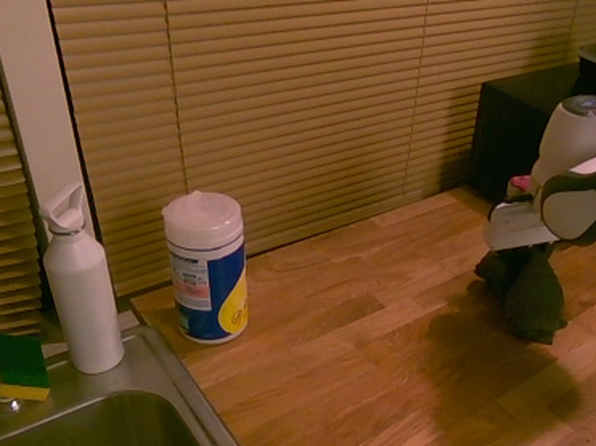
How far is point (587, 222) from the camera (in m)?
0.784
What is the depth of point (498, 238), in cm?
98.5
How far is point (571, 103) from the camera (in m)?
0.862
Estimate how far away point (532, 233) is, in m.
0.999
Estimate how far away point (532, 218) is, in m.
0.973
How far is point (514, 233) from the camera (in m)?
0.987
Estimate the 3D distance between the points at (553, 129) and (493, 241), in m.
0.200
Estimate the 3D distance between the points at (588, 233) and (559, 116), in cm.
17.5
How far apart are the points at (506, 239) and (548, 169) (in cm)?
13.7
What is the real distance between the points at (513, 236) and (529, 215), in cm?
4.4
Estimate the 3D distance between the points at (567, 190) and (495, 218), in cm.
19.2
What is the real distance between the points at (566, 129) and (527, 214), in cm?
15.6
